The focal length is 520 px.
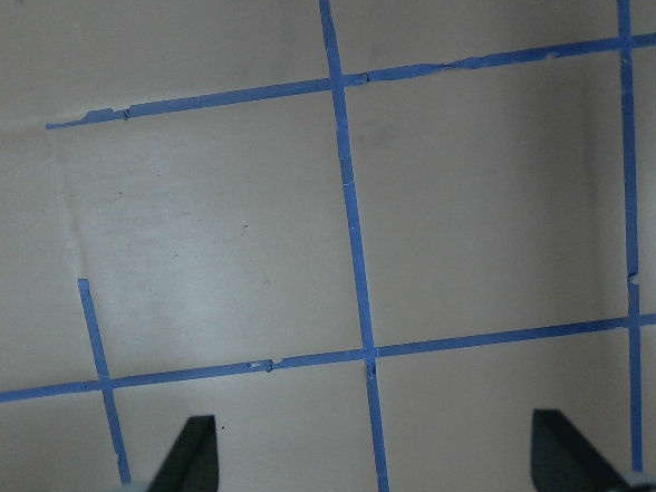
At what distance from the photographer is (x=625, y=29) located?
0.42m

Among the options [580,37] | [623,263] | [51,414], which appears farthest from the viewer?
[51,414]

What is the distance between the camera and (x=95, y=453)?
1.649 feet

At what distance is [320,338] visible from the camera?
475 mm

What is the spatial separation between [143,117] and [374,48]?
203 millimetres

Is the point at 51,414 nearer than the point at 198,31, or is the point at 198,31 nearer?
the point at 198,31

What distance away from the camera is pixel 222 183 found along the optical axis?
0.45 metres

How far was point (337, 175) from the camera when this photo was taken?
1.463ft

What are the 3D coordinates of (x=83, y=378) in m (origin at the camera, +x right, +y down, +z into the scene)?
(-0.228, 0.124, 0.487)

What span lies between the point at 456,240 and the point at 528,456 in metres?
0.22

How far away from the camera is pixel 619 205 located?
0.45 metres

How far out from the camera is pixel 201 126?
441 millimetres

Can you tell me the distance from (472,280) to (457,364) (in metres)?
0.08

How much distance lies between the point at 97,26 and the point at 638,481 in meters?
0.64

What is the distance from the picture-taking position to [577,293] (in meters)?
0.46

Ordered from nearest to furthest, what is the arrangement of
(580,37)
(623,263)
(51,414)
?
1. (580,37)
2. (623,263)
3. (51,414)

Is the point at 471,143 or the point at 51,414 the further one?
the point at 51,414

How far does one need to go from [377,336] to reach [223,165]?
0.20m

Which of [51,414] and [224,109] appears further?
[51,414]

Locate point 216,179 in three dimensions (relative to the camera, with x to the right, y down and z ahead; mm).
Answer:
(-96, -58, 449)

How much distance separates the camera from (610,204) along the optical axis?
1.460ft

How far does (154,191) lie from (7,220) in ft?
0.44

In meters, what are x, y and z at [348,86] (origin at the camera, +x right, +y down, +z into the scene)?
(0.017, -0.133, 0.432)
